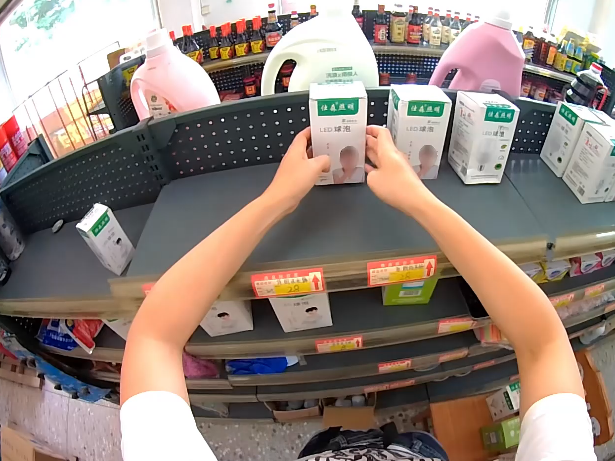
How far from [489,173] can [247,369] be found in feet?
2.522

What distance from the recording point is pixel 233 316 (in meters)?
0.559

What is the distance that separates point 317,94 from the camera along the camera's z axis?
40.0 centimetres

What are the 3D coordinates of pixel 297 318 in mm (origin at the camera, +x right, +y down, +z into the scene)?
(-22, 163, 553)

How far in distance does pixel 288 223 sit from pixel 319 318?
195mm

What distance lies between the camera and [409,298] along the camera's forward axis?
23.08 inches

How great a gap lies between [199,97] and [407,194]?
1.577 ft

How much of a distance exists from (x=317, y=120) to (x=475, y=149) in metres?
0.261

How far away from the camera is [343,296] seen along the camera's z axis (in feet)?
1.994

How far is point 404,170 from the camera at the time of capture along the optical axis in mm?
357

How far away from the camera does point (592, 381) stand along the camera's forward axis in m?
0.482

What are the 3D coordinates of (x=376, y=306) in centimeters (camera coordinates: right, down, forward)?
(14.5, 16.1, 61.7)

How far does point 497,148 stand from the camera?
1.401 ft

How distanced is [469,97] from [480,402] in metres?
1.086

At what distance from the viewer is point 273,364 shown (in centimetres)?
77.6

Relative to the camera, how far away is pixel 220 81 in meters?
1.698

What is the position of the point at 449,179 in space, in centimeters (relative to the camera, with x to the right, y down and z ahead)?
(25.8, -9.9, 51.3)
